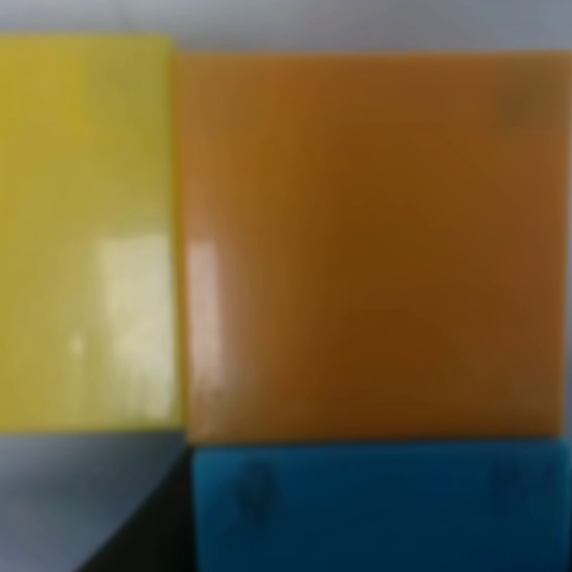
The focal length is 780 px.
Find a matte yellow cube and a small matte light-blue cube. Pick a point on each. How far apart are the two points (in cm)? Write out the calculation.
Matte yellow cube: pixel (43, 230), depth ≈ 9.2 cm
Small matte light-blue cube: pixel (381, 512), depth ≈ 9.1 cm
Gap in the image plane ≈ 5.2 cm
Depth gap = 9.2 − 9.1 = 0.1 cm
Distance = √(gap in the image plane² + depth gap²) = √(5.2² + 0.1²) = 5.2 cm
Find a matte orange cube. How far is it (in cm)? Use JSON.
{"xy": [372, 243], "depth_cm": 8.8}
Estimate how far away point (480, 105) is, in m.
0.085
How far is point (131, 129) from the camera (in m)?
0.091
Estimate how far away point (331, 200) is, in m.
0.087
